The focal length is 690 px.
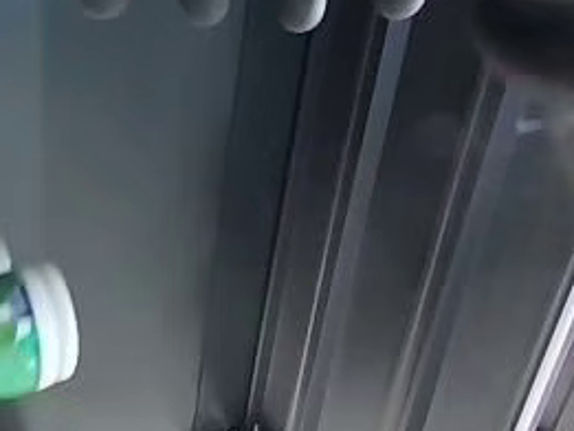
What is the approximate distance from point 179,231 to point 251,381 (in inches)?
9.35

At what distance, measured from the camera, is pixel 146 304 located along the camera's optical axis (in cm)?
63.8

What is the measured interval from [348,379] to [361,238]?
0.477 feet

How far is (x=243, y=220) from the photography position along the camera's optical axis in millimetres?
636

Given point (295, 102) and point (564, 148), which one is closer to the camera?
point (564, 148)

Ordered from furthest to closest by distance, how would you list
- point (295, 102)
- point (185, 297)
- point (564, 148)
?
point (185, 297), point (295, 102), point (564, 148)

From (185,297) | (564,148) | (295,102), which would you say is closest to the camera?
(564,148)

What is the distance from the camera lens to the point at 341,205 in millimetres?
557

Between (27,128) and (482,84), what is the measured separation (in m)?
0.313

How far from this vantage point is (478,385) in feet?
1.683

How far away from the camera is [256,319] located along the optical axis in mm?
725

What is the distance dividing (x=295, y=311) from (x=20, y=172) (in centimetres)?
28.1

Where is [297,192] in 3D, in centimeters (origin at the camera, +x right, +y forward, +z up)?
(0.9, 60.3, 2.1)

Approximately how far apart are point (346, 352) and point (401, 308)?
0.317ft

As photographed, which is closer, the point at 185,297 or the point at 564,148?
the point at 564,148

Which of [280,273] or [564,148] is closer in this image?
[564,148]

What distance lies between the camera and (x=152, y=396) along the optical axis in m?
0.712

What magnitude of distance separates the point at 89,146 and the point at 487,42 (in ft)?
1.579

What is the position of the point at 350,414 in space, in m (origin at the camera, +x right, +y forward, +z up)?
(0.058, 0.639, -0.178)

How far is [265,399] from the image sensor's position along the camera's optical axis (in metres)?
0.753

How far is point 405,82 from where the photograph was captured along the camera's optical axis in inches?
18.43

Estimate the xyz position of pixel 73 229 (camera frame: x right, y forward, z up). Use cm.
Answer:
(-16.9, 55.3, -1.0)

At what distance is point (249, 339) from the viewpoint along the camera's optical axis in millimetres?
740
